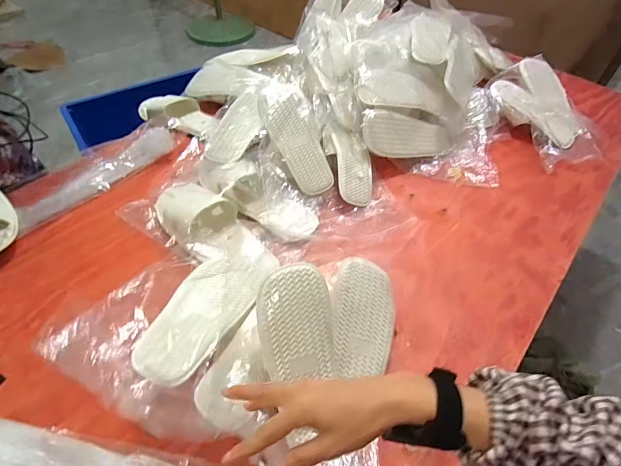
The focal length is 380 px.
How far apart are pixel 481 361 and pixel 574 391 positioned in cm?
58.7

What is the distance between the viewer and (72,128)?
109.8 cm

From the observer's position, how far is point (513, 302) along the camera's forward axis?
634 millimetres

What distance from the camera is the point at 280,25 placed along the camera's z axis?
229.7 cm

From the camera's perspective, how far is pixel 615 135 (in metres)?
0.946

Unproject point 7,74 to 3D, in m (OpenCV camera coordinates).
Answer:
(-1.512, -0.790, 1.882)

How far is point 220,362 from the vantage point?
0.481 meters

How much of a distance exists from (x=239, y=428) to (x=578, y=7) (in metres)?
1.875

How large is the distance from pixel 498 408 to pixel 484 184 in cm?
60.6

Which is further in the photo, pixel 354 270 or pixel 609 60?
pixel 609 60

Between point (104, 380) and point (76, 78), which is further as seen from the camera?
point (76, 78)

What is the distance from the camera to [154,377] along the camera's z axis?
1.406ft

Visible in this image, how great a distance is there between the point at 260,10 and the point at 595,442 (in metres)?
2.542

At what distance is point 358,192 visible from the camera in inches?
29.65

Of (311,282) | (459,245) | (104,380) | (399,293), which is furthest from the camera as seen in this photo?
(459,245)

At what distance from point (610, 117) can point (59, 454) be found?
52.24 inches

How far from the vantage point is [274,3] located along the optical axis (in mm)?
2205

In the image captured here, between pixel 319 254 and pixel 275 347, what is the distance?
0.244 metres

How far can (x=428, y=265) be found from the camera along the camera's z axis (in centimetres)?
67.5

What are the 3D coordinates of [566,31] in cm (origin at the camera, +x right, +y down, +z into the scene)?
(103.0, -81.2, 151.8)

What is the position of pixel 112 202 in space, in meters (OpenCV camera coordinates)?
(-0.391, -0.060, 0.745)

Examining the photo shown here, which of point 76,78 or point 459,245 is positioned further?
point 76,78

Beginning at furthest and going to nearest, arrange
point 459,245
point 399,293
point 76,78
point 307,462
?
point 76,78 → point 459,245 → point 399,293 → point 307,462
